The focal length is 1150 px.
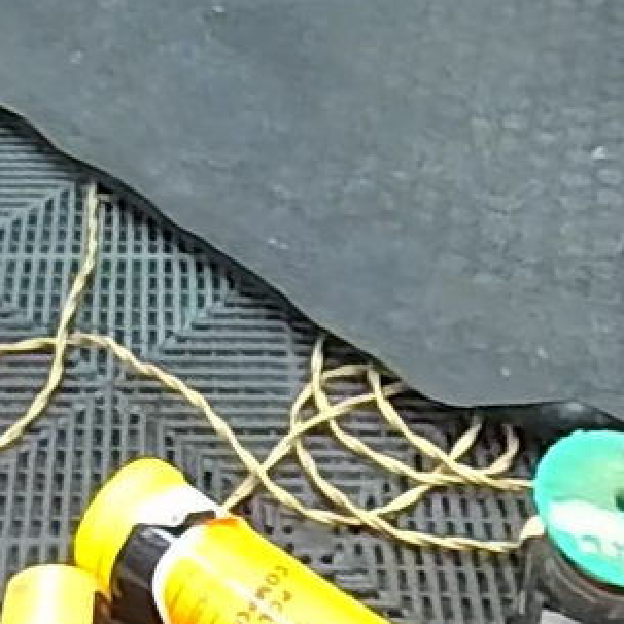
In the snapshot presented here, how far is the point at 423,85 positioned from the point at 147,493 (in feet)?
2.048

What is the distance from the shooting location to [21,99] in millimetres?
1057

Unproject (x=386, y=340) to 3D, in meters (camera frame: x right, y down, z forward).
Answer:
(0.053, 0.022, 0.866)

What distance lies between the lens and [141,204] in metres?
0.975

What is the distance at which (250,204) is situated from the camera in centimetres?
99.5

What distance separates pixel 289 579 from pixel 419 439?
214 millimetres

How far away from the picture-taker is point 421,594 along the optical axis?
748 mm

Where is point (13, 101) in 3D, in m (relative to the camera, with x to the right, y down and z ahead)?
(-0.277, -0.196, 1.054)

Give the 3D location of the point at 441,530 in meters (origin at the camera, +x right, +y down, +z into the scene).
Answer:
(0.086, 0.147, 0.787)

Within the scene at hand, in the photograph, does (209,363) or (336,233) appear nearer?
(209,363)

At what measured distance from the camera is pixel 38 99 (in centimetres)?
106.5

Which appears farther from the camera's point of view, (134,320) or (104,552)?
(134,320)

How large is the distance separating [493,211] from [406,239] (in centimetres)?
8.5

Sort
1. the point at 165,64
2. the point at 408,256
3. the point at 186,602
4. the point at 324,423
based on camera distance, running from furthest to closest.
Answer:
1. the point at 165,64
2. the point at 408,256
3. the point at 324,423
4. the point at 186,602

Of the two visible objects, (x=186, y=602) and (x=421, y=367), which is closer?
(x=186, y=602)

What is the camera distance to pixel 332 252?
0.969 meters

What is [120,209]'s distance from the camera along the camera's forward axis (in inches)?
38.20

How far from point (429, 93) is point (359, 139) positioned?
10.9 centimetres

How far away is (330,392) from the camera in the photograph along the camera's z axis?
0.855m

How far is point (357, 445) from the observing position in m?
0.822

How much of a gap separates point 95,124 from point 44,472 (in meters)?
0.388

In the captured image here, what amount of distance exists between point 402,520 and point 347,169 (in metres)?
0.379

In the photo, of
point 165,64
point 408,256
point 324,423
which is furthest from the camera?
point 165,64
